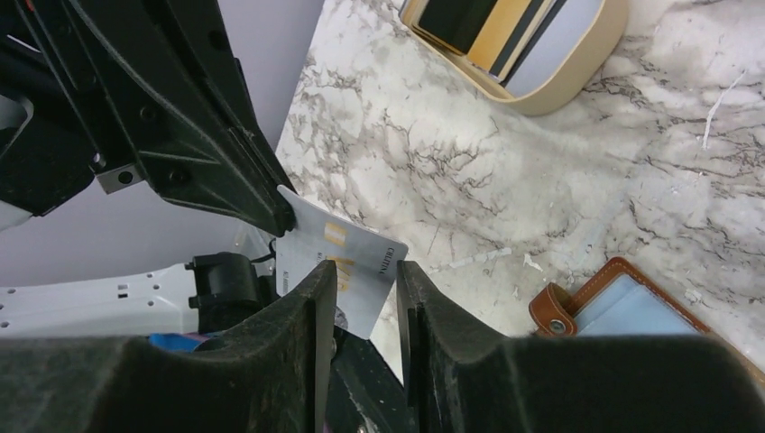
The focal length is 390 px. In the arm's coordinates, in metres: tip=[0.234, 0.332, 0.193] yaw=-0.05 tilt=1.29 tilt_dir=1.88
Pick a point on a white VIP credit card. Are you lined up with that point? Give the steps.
White VIP credit card: pixel (325, 238)
Where the gripper would land if lowered vertically: (367, 267)
Offset right in the picture ≈ -0.005 m
Offset up in the picture ≈ 0.010 m
Picture right, in the arm's axes = (cos(yaw), sin(yaw)) = (cos(-0.05), sin(-0.05)) = (0.999, -0.050)
Picture up, in the arm's axes = (-sin(yaw), cos(yaw)) = (0.050, 0.999)
Move = offset right * picture right + offset up * picture up = -0.005 * (0.999, -0.050) + 0.010 * (0.050, 0.999) = (-0.004, 0.010) m
New position = tip + move = (0.234, 0.332) + (-0.004, 0.010) = (0.230, 0.342) m
Length of the move = sqrt((-0.004)^2 + 0.010^2) = 0.011 m
Lined up (within 0.02 m)? 0.011 < 0.02, so yes
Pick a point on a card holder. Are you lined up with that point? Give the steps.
Card holder: pixel (620, 306)
Where the gripper would land if lowered vertically: (367, 267)
Offset right in the picture ≈ 0.031 m
Offset up in the picture ≈ -0.014 m
Picture right, in the arm's axes = (cos(yaw), sin(yaw)) = (cos(-0.05), sin(-0.05)) = (0.999, -0.050)
Picture up, in the arm's axes = (-sin(yaw), cos(yaw)) = (0.050, 0.999)
Move = offset right * picture right + offset up * picture up = 0.031 * (0.999, -0.050) + (-0.014) * (0.050, 0.999) = (0.030, -0.016) m
New position = tip + move = (0.234, 0.332) + (0.030, -0.016) = (0.264, 0.316) m
Length of the move = sqrt(0.030^2 + (-0.016)^2) = 0.034 m
Lined up (within 0.02 m)? 0.034 >= 0.02, so no
